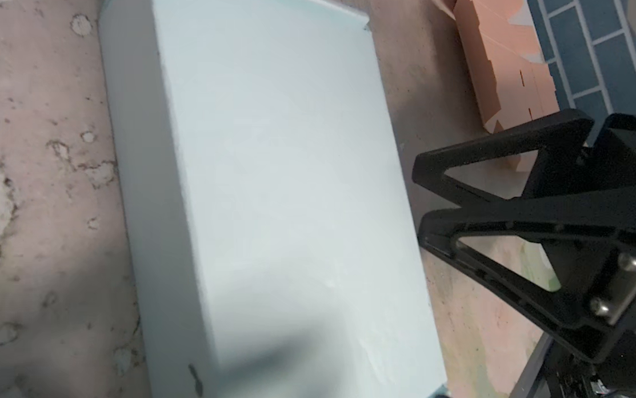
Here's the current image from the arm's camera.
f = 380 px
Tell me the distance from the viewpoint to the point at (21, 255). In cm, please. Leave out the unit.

9.7

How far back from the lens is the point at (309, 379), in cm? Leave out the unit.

10.8

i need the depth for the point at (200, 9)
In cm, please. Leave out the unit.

10.7

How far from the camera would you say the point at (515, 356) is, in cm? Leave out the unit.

32.1

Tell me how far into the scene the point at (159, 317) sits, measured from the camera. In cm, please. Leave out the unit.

10.7

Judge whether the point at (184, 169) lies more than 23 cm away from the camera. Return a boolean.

False

